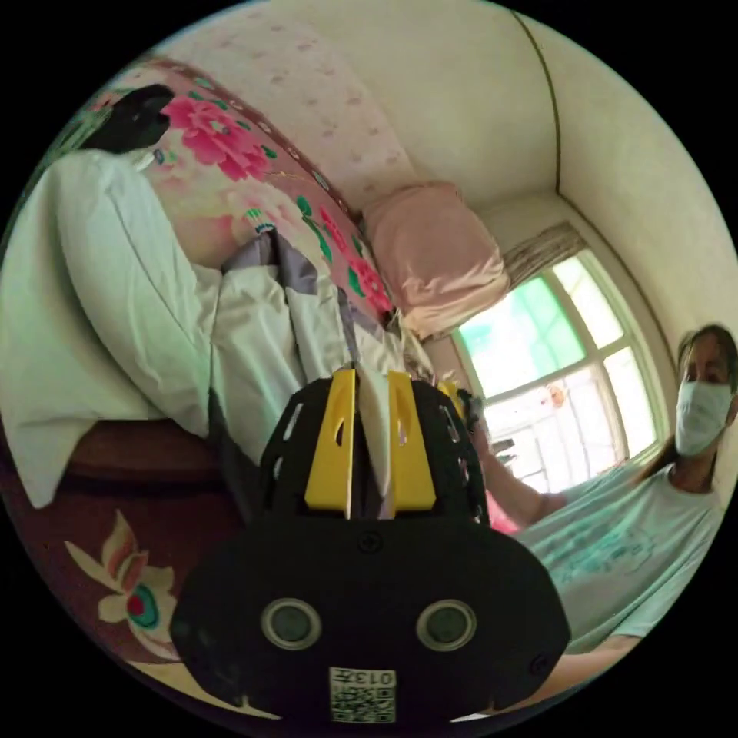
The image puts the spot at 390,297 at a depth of 129 cm.
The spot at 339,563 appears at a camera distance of 4 cm.
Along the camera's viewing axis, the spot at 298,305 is 37 cm out.
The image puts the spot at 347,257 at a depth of 91 cm.
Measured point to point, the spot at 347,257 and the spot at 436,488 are 103 cm apart.
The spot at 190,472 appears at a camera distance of 15 cm.
